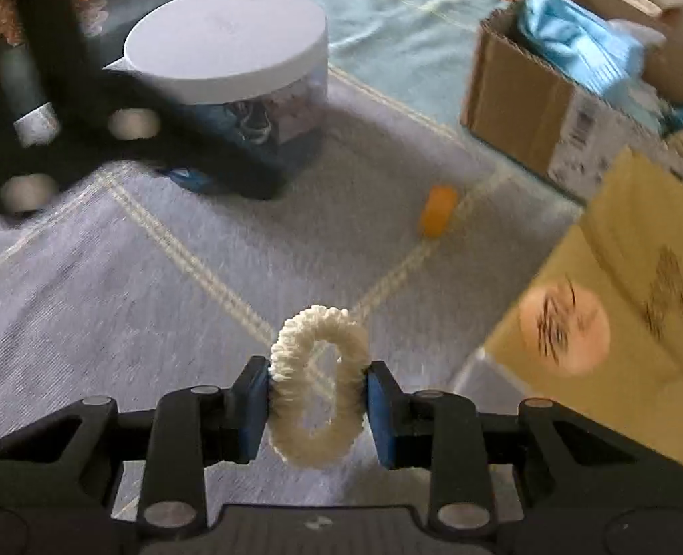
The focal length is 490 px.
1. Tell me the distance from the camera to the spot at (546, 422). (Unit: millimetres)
Roughly 83mm.
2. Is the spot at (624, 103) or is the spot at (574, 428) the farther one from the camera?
The spot at (624, 103), I'd say.
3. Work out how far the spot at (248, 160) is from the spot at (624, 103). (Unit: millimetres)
About 205mm, straight-line.
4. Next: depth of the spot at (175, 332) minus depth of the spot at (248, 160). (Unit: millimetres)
About 83mm.
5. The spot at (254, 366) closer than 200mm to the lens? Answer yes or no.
Yes.
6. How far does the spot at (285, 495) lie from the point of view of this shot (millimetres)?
Roughly 162mm from the viewpoint.
